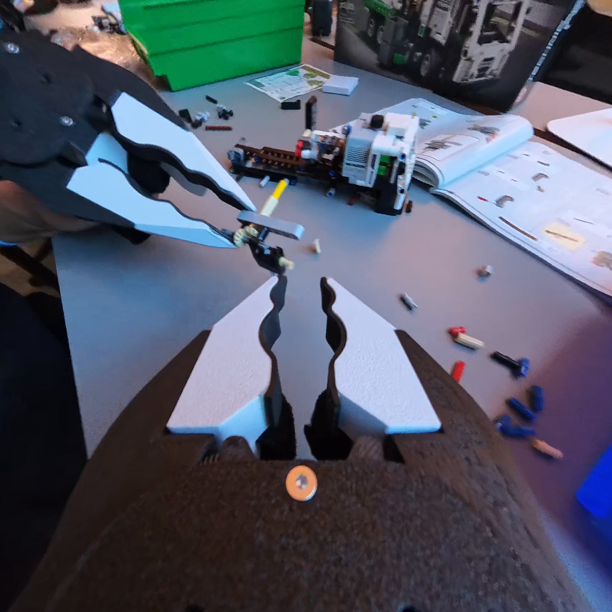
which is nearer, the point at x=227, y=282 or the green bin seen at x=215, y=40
The point at x=227, y=282 is in front.
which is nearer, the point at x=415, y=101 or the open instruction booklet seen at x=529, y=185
The open instruction booklet seen at x=529, y=185 is in front.
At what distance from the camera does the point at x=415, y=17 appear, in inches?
About 15.5 inches from the camera.
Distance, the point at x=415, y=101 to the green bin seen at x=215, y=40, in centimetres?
Just about 34.7 centimetres.
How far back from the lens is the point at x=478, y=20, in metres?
It's roughly 0.350 metres from the lens.
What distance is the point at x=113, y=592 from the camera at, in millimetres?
About 38 millimetres.
